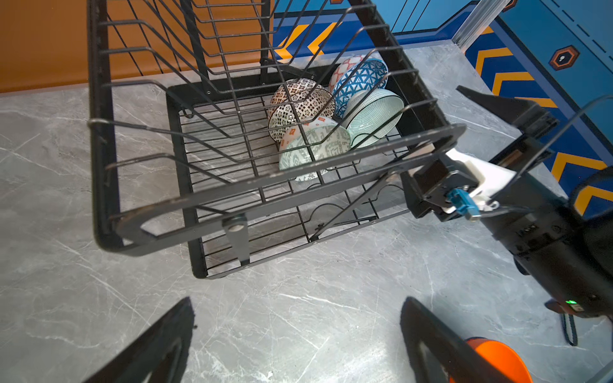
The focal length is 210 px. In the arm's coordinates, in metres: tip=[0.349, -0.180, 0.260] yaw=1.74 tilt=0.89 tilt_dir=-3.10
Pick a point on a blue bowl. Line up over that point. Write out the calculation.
Blue bowl: at (373, 69)
Spot straight below the gripper: (270, 296)
Error right in the picture: about 0.152 m
Error up in the picture: about 0.328 m
Picture right, in the arm's axes = (cos(yaw), sin(yaw)) = (cos(1.74), sin(1.74)) = (-0.168, 0.986)
Picture up, in the arm's axes = (-sin(yaw), cos(yaw)) = (-0.986, -0.168)
Move = error right * picture right + error up * picture up = 0.152 * (-0.168, 0.986) + 0.328 * (-0.986, -0.168) = (-0.349, 0.095) m
Goal = tip + move = (0.349, -0.180) + (-0.349, 0.095) = (0.000, -0.085) m
Distance to move = sqrt((-0.349)^2 + 0.095^2) = 0.362 m
Already lined up (within 0.02 m)? 0.362 >= 0.02, so no
